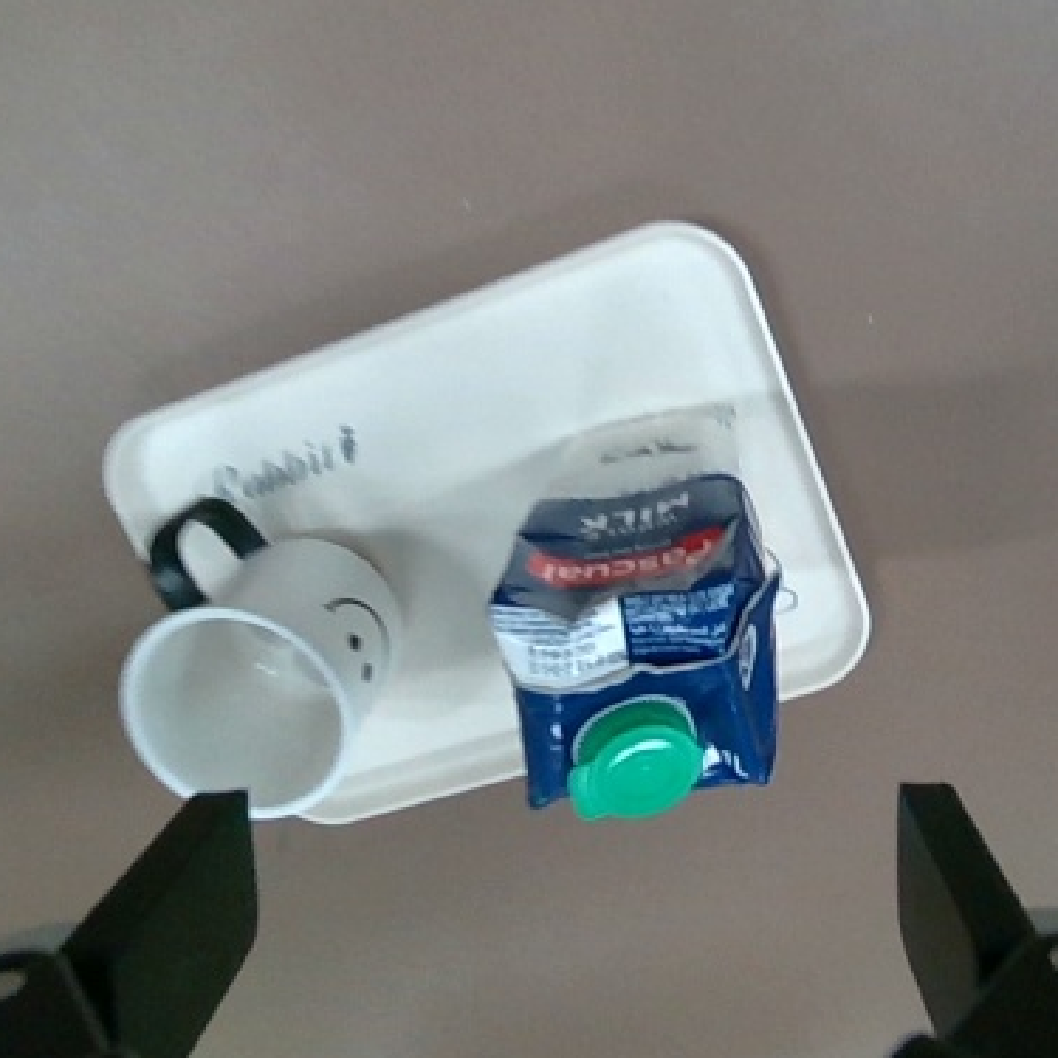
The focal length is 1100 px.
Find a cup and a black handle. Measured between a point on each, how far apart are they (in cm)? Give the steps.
Cup: at (249, 689), depth ≈ 47.7 cm
Black handle: at (218, 514), depth ≈ 47.0 cm
Difference across the image ≈ 7.8 cm
Depth difference = 47.7 − 47.0 = 0.7 cm
Straight-line distance = √(difference across the image² + depth difference²) = √(7.8² + 0.7²) = 7.8 cm
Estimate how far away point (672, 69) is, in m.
0.430
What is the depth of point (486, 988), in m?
0.568
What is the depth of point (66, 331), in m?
0.482
